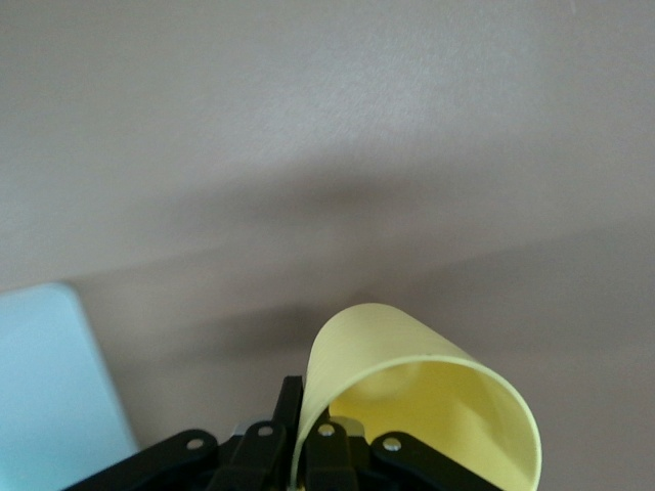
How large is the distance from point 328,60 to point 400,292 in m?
0.13

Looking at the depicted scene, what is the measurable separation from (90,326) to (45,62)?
153mm

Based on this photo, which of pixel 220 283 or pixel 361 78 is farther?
pixel 220 283

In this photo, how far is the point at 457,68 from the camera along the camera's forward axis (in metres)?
0.20

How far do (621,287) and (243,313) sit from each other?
22.5 cm

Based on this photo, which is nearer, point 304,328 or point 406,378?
point 406,378

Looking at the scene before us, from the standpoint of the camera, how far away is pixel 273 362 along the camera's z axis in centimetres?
24.8

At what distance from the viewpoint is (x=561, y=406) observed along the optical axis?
25.0cm

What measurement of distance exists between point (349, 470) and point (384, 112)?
0.17 metres

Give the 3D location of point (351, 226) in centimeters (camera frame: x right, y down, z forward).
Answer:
(1.2, -1.3, 22.6)

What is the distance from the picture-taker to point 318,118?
0.699ft

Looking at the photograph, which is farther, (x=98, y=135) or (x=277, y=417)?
(x=98, y=135)

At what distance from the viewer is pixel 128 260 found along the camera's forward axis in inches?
9.26

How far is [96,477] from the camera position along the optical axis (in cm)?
9.6

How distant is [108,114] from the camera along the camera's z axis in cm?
21.6

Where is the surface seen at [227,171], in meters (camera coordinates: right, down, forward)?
(-0.057, -0.044, 0.221)

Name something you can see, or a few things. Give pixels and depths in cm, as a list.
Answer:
- cup (431,404): 19.4 cm

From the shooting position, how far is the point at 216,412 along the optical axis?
258mm
